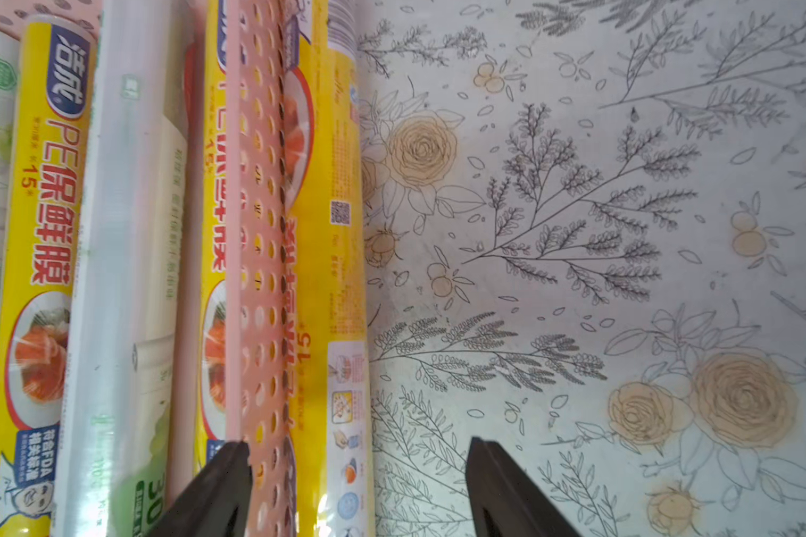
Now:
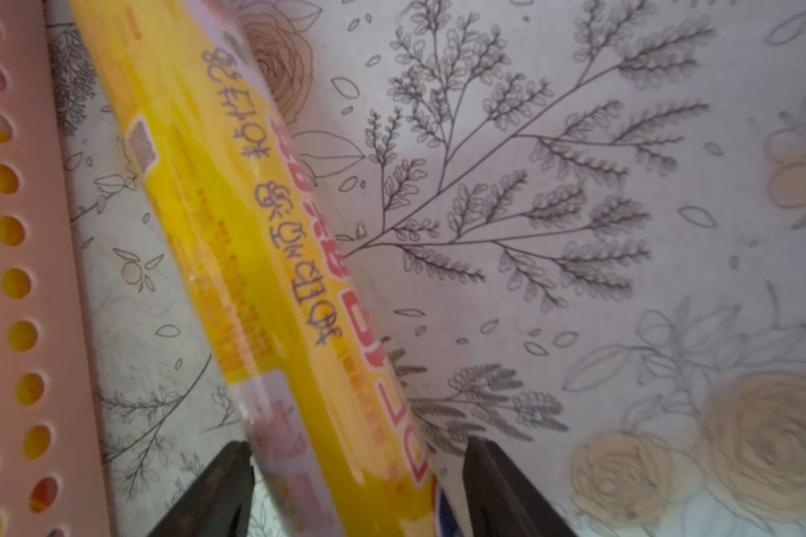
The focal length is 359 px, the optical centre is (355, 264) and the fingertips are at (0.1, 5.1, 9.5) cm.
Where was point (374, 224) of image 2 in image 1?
[489, 243]
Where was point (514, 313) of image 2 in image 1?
[575, 304]
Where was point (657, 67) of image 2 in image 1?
[666, 169]
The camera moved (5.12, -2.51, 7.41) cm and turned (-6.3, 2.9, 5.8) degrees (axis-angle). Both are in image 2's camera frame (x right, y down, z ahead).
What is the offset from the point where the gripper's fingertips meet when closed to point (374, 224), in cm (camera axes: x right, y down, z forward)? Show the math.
Match in image 1: (489, 243)
Lens distortion: small
Without the rotation = (489, 243) rotated by (6.3, -2.9, -5.8) degrees = (466, 191)
Parallax in x = 466 - 374 = 92 px
Pixels from centre = 466 - 355 = 111 px
Depth = (focal length · move right - pixels from centre · move ahead) / parallax = (359 · 5.12 - 111 · 7.41) / 92 = (1838.08 - 822.51) / 92 = 1015.57 / 92 = 11.0 cm
Right of the camera = (x - centre x) · depth / focal length = (374 - 355) · 11.0 / 359 = 0.6 cm
Down from the camera = (y - centre y) · depth / focal length = (224 - 264) · 11.0 / 359 = -1.2 cm
From the fingertips = (right, down, depth) - fingertips = (0.6, -1.2, 11.0) - (0.1, 5.1, 9.5) = (0.5, -6.3, 1.5) cm
Is that point where the fingertips would close? no
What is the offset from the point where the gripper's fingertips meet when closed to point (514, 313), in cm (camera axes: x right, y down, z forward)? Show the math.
Match in image 1: (575, 304)
Lens distortion: small
Without the rotation = (575, 304) rotated by (6.3, -2.9, -5.8) degrees = (551, 243)
Parallax in y = 243 - 313 = -70 px
Pixels from centre = 243 - 264 = -21 px
Depth = (focal length · move down - pixels from centre · move ahead) / parallax = (359 · (-2.51) - (-21) · 7.41) / (-70) = (-901.09 - (-155.61)) / (-70) = -745.48 / (-70) = 10.6 cm
Right of the camera = (x - centre x) · depth / focal length = (514 - 355) · 10.6 / 359 = 4.7 cm
Down from the camera = (y - centre y) · depth / focal length = (313 - 264) · 10.6 / 359 = 1.4 cm
From the fingertips = (right, down, depth) - fingertips = (4.7, 1.4, 10.6) - (0.1, 5.1, 9.5) = (4.6, -3.7, 1.1) cm
Is that point where the fingertips would close? no
